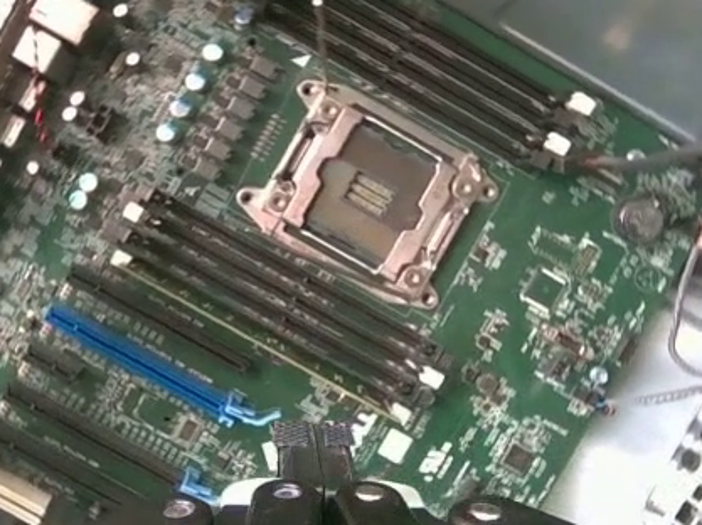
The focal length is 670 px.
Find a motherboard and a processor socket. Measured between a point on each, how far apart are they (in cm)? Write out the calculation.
Motherboard: pixel (298, 199), depth ≈ 30.2 cm
Processor socket: pixel (369, 197), depth ≈ 30.7 cm
Offset across the image ≈ 3.3 cm
Depth offset = 30.7 − 30.2 = 0.5 cm
Total distance = √(offset across the image² + depth offset²) = √(3.3² + 0.5²) = 3.3 cm
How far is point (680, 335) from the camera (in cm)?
33.0
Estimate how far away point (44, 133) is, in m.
0.278
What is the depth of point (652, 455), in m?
0.330
